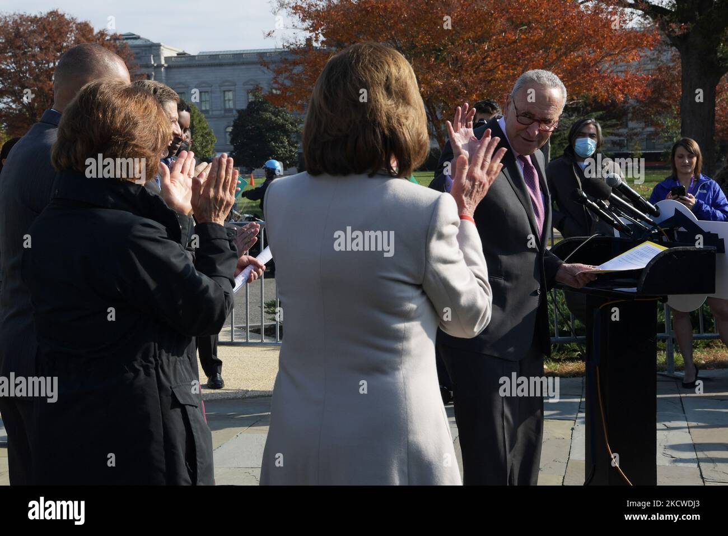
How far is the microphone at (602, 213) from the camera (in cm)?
365.4
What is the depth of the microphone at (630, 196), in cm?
354.1
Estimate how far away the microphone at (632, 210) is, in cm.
354.7
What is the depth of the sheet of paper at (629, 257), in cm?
329.3
